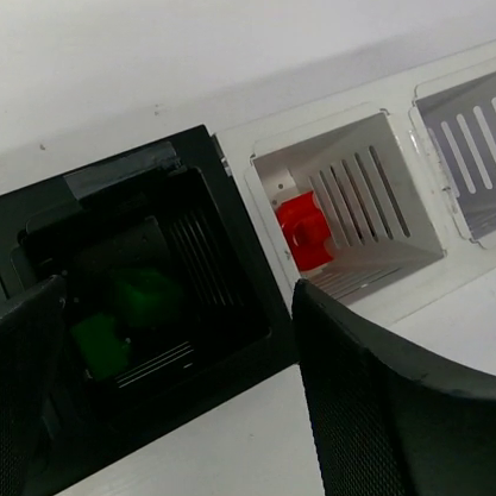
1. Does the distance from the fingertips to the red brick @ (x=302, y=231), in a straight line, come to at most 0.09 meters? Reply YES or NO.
NO.
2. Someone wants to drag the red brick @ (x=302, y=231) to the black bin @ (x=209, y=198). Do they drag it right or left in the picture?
Left.
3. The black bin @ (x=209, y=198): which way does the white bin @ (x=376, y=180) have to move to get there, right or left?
Left.
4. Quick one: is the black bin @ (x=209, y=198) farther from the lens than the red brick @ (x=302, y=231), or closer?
Closer.
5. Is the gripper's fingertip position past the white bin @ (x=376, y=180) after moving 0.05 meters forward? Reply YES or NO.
NO.
